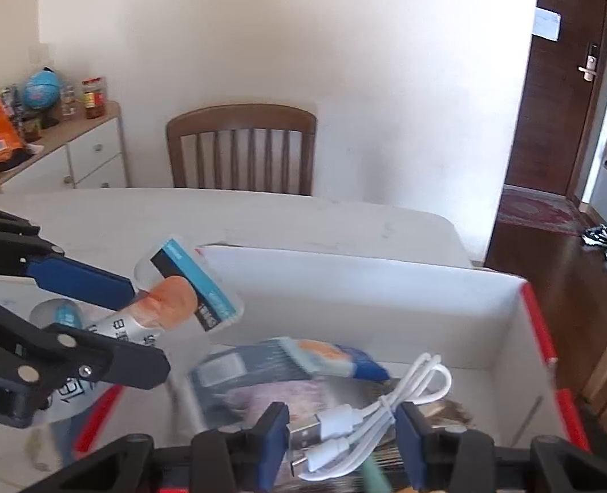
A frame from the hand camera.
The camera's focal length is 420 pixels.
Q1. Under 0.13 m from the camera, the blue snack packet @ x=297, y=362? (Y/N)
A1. N.

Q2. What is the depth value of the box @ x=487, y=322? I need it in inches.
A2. 13.3

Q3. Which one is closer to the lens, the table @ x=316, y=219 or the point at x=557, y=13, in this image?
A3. table @ x=316, y=219

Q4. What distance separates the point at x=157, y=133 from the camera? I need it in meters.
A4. 1.349

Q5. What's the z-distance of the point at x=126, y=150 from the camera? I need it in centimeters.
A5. 139.0

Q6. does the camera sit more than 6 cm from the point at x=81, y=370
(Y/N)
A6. Y.

